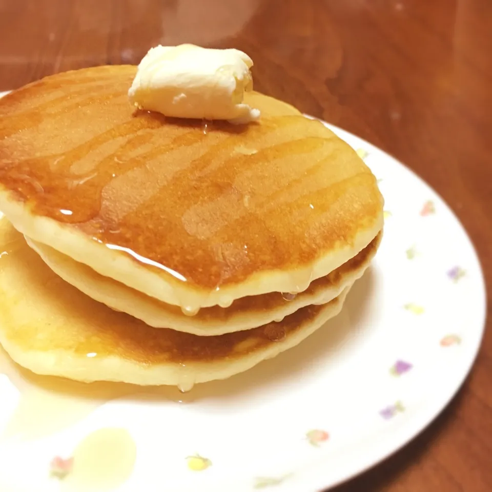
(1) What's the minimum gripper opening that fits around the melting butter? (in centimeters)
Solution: 3.2
